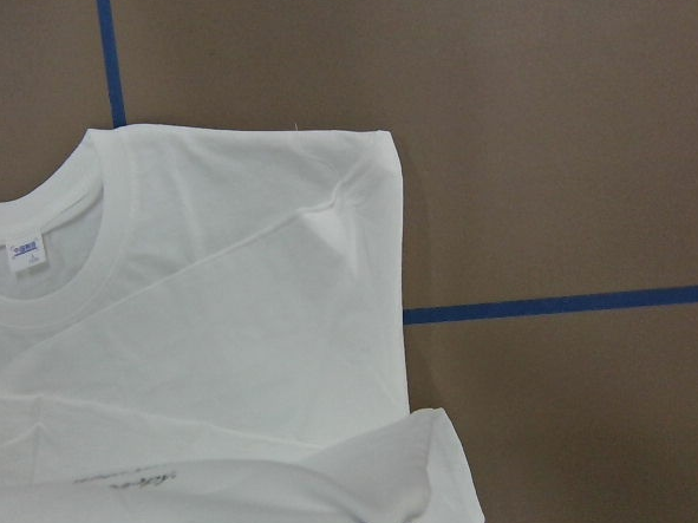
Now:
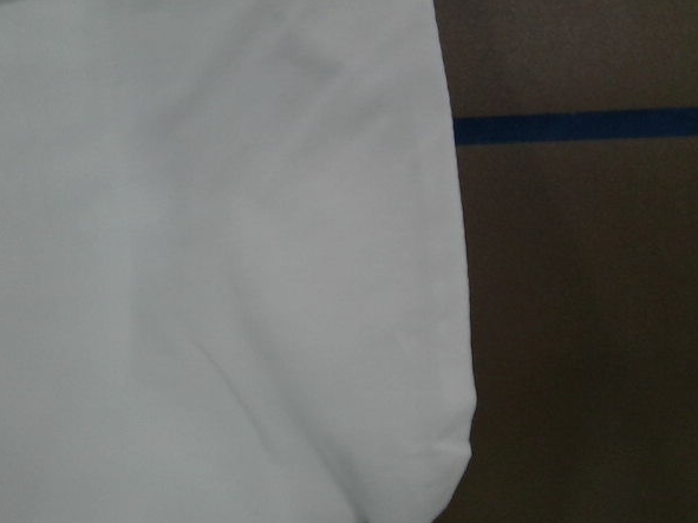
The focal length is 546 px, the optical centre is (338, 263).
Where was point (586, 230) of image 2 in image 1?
[518, 374]
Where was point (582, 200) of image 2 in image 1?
[514, 357]
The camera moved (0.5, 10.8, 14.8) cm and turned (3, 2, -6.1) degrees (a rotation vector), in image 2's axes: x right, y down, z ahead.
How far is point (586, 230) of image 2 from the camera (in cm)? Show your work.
Same point in image 1: (518, 374)
Lens distortion: small
Without the rotation = (518, 374) rotated by (-3, -2, 6.1) degrees = (485, 420)
Shift in y = 420 − 230 = 190 px
Pixels from centre = 420 − 263 = 157 px
Depth = (focal length × move down − pixels from centre × move ahead) / shift = (546 × 10.8 − 157 × 14.8) / 190 = (5896.8 − 2323.6) / 190 = 3573.2 / 190 = 18.8 cm
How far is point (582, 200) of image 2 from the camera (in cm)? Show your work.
Same point in image 1: (514, 357)
Lens distortion: small
Without the rotation = (514, 357) rotated by (-3, -2, 6.1) degrees = (483, 403)
Shift in y = 403 − 200 = 203 px
Pixels from centre = 403 − 263 = 140 px
Depth = (focal length × move down − pixels from centre × move ahead) / shift = (546 × 10.8 − 140 × 14.8) / 203 = (5896.8 − 2072) / 203 = 3824.8 / 203 = 18.8 cm
